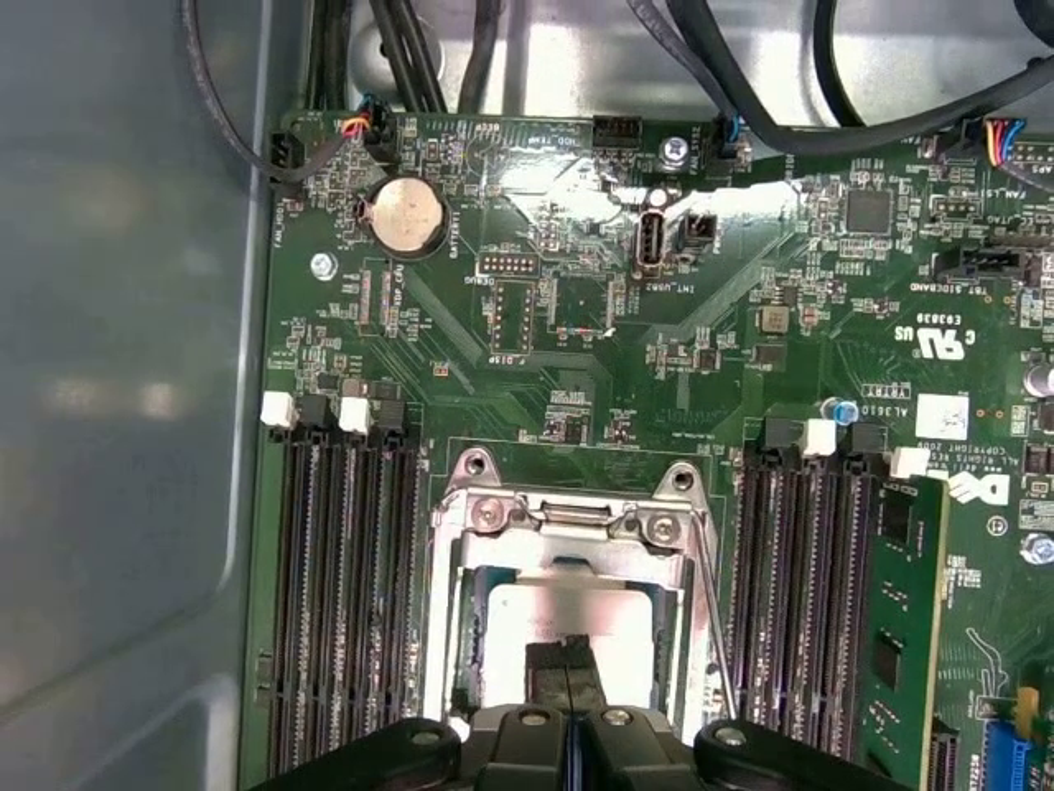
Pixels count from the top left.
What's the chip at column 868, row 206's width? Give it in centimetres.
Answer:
1.1 cm
